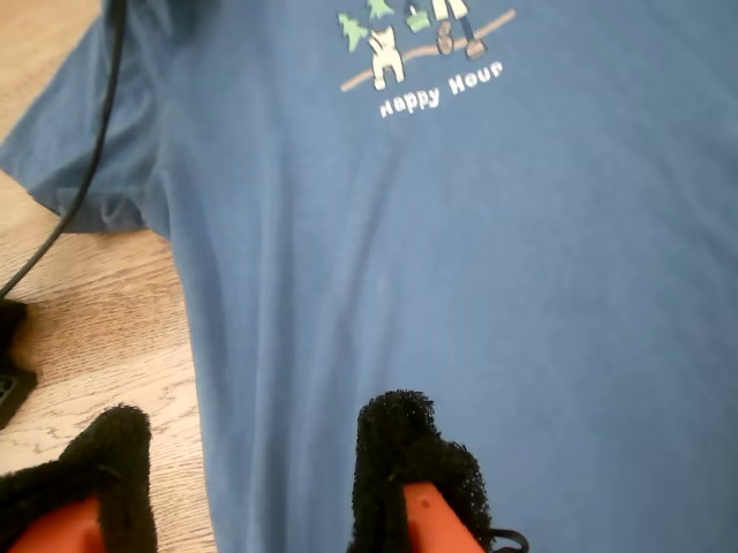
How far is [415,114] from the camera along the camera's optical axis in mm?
251

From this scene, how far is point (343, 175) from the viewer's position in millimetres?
254

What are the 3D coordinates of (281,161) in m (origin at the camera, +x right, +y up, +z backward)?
(-0.037, 0.077, -0.266)

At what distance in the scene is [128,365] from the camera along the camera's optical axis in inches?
10.98

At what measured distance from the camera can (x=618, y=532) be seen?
7.21 inches

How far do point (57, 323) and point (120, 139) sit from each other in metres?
0.150

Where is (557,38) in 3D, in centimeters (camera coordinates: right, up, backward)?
(13.5, 14.5, -23.8)

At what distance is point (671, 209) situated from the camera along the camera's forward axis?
0.203 meters

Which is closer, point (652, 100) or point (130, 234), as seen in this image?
point (652, 100)

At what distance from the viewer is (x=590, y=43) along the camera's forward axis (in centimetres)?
23.2

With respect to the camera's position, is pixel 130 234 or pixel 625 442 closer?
pixel 625 442

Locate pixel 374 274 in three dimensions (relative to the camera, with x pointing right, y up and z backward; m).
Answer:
(0.023, 0.000, -0.236)

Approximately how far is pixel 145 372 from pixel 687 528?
31.6 cm

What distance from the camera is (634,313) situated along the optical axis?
19.9 centimetres

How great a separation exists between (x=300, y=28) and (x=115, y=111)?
158mm

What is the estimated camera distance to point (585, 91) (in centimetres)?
22.7

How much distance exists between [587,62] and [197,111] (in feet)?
0.846

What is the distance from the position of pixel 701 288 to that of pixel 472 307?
109mm

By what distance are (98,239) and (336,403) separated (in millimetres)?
228

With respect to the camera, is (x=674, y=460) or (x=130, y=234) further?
(x=130, y=234)

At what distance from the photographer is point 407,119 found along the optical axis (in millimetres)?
251
